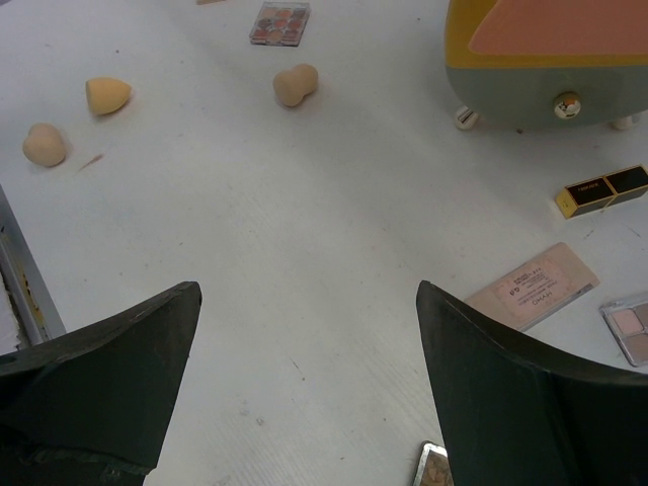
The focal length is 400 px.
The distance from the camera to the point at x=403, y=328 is 339 mm.
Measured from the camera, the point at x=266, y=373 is 337 mm away.
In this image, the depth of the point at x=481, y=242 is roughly 363 mm.
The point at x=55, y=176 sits 460 mm from the camera.
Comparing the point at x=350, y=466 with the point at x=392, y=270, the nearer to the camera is the point at x=350, y=466.
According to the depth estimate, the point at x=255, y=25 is 527 mm from the camera.
